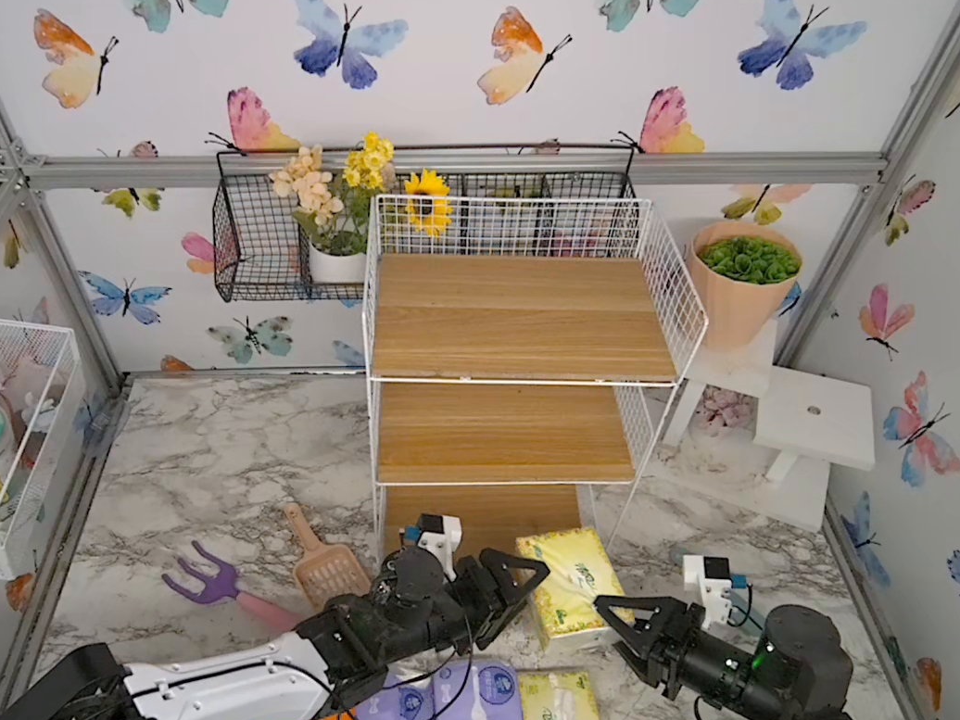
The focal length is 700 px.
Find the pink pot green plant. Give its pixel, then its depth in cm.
(741, 278), 85.1 cm
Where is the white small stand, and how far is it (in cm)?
(809, 424), 95.4 cm
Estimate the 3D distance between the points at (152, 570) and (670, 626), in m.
0.696
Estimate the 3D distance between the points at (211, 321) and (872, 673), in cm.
110.1
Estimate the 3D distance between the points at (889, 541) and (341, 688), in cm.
86.6
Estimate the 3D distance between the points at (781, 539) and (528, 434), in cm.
47.5
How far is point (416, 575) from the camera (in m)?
0.619
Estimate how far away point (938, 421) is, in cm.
88.5
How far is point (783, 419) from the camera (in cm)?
96.0
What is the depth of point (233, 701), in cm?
51.2
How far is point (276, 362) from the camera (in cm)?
125.1
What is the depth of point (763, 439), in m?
0.946
